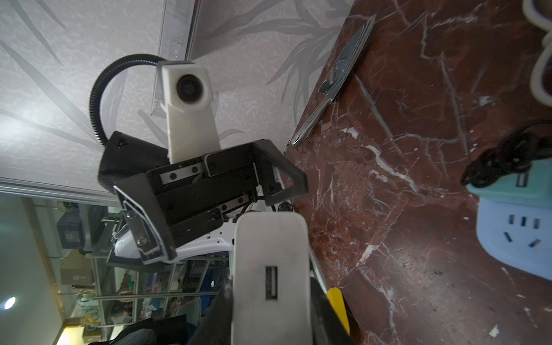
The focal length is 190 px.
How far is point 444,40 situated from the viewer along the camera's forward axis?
263 millimetres

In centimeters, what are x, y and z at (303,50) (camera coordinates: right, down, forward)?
(9.8, -33.5, 56.4)

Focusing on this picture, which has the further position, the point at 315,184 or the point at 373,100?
the point at 315,184

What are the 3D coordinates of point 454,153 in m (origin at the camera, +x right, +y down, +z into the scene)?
(0.221, -0.022, 0.231)

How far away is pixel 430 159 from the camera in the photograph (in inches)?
9.95

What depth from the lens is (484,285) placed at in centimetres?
19.1

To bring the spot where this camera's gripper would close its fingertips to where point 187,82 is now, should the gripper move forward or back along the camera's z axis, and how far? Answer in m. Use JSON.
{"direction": "forward", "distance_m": 0.059}

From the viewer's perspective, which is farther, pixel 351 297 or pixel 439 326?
pixel 351 297

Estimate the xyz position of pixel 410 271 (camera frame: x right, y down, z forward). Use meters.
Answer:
(0.183, 0.118, 0.251)

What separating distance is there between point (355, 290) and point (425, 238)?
139 mm

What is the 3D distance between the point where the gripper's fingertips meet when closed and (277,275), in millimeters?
19

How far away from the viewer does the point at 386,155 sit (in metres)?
0.310

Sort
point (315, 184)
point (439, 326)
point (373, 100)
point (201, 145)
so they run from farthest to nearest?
point (315, 184)
point (373, 100)
point (439, 326)
point (201, 145)

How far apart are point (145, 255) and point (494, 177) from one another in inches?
9.85

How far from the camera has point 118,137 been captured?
0.202m

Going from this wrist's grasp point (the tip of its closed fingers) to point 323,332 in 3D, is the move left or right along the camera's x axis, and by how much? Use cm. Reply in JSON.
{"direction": "right", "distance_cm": 1.7}

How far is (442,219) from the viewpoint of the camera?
23.0cm

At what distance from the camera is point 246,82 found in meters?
0.581

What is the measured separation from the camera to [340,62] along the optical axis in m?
0.424

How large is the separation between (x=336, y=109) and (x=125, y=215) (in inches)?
16.87

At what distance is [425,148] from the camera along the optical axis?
26.1cm

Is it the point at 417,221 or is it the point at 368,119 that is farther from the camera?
the point at 368,119

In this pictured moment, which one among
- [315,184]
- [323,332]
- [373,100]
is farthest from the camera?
[315,184]

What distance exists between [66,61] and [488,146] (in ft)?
2.624

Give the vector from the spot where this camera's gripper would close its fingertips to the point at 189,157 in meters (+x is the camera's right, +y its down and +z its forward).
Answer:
(-0.078, -0.065, 0.091)

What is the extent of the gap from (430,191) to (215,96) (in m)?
0.554

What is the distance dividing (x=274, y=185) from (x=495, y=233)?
0.200m
